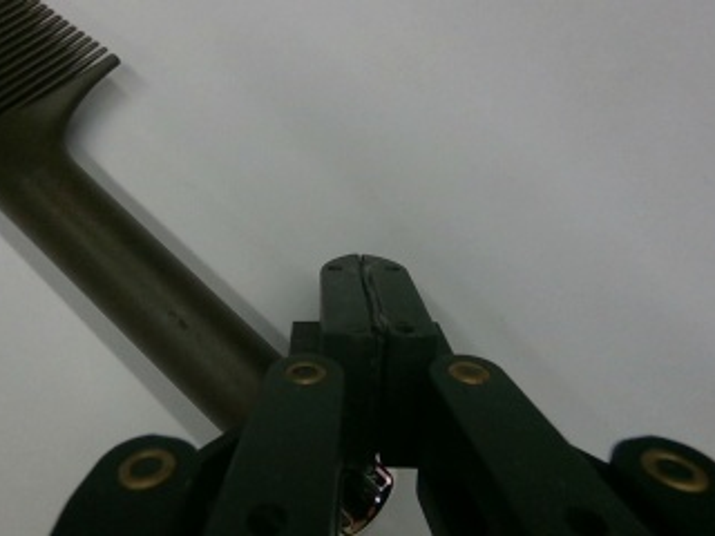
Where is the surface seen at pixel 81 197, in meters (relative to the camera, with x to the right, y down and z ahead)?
(-0.051, -0.013, 0.086)

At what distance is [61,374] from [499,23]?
0.151 m

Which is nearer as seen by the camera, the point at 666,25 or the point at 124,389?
the point at 124,389

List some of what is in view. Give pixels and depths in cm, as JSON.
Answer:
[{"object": "comb handle", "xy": [124, 278], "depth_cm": 8.2}]

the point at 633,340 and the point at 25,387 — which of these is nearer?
the point at 25,387

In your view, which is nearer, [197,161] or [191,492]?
[191,492]

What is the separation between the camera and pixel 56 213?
84 millimetres

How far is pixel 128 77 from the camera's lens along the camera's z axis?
0.402 feet

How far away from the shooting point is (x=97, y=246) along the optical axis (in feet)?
0.272

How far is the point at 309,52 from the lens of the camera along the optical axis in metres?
0.134

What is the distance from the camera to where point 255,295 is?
0.371 ft

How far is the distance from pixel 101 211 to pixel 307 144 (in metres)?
0.057

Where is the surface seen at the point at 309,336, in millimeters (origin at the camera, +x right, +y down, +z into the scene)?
(-8, 12, 83)

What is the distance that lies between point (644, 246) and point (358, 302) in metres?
0.093

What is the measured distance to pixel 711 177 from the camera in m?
0.146

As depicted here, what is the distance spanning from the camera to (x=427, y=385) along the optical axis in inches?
2.82

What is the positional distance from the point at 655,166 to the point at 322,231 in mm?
97

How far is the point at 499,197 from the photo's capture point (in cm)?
13.2
